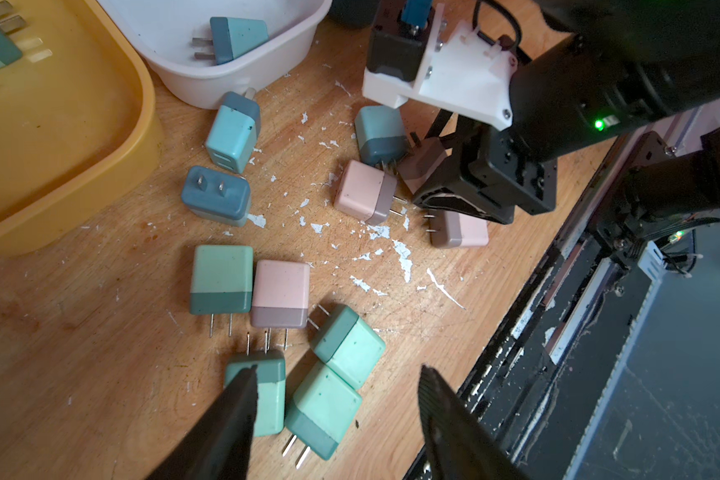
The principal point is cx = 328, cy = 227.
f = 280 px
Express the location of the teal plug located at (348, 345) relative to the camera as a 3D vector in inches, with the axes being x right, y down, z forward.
(0.4, 3.4, 8.2)
